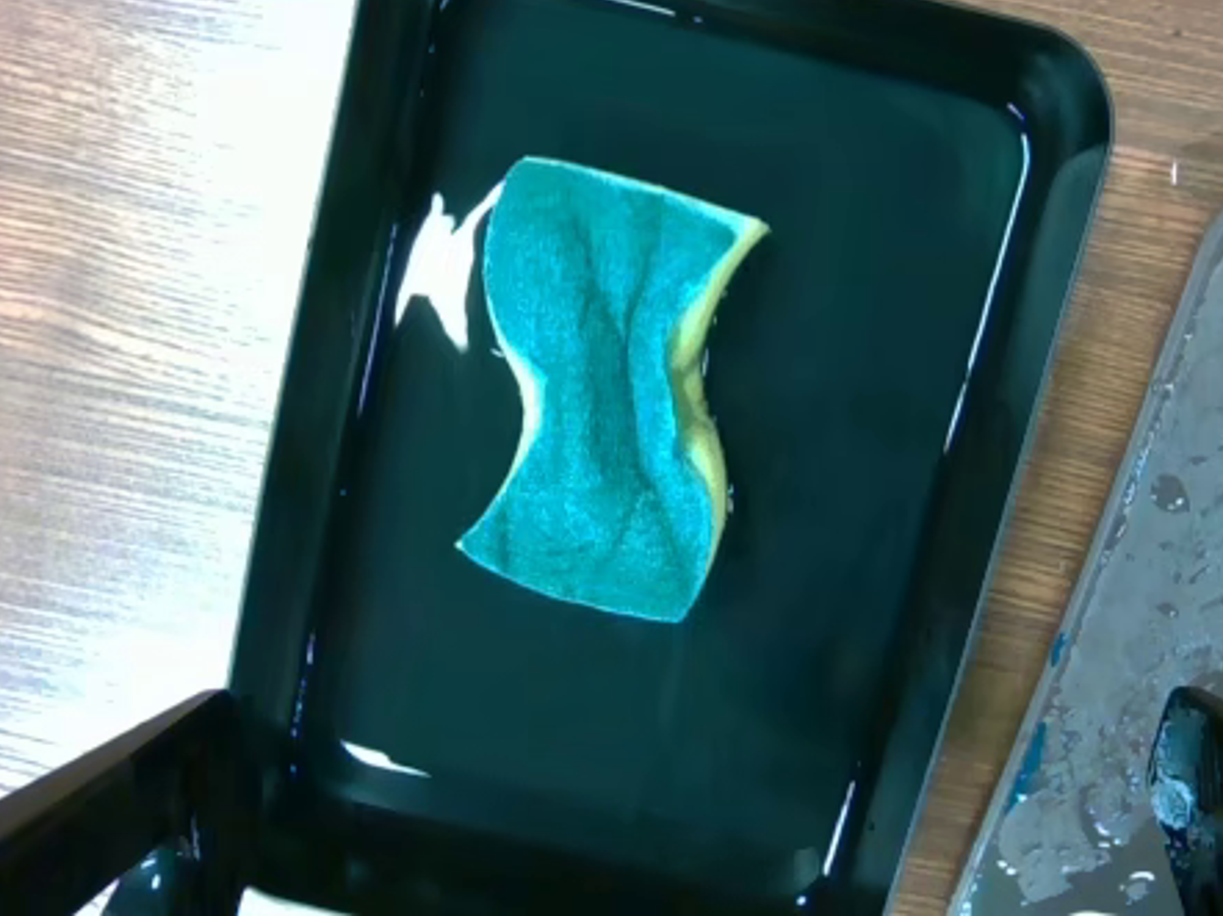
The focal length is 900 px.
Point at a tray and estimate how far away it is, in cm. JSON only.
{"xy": [543, 754], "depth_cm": 27.7}
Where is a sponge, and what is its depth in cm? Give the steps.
Pixel: (615, 253)
Endpoints: (574, 601), (632, 181)
Span in the image = sqrt((632 - 574)^2 + (601 - 181)^2) = 424 px
True span ≈ 11.1 cm
Distance from the camera = focal length * true span / span in the image = 900 * 11.1 / 424 = 23.6 cm
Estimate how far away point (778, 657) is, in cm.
27.3
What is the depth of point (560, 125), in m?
0.26
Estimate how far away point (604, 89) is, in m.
0.25
